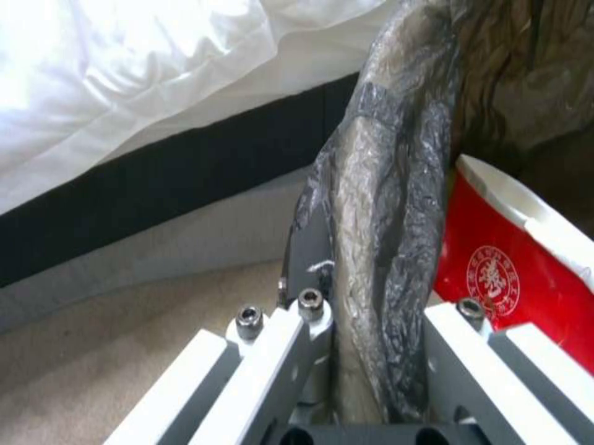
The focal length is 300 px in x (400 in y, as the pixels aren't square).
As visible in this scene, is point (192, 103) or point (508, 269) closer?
point (508, 269)

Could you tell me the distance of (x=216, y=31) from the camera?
0.364 meters

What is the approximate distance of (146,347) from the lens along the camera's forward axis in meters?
0.602

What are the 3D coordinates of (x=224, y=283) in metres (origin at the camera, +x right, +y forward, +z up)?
(-0.167, 0.683, -0.099)

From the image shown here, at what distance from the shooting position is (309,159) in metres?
0.608

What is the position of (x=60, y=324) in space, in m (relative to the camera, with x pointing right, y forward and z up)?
(-0.511, 0.638, -0.159)

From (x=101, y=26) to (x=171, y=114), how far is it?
10.3cm

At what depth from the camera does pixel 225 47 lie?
1.234 ft

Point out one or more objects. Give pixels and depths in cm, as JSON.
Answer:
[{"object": "carton", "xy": [513, 285], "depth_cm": 18.4}]

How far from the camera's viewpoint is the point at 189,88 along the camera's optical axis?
393 mm

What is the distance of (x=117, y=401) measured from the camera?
54.3 centimetres

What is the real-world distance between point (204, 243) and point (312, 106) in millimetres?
309

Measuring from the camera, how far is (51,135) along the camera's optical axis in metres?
0.355

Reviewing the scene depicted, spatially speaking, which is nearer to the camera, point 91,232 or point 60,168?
point 60,168

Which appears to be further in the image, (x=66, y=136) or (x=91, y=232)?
(x=91, y=232)

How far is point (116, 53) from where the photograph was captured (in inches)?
13.82

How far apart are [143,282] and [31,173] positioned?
0.344 meters

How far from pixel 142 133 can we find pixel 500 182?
441 millimetres
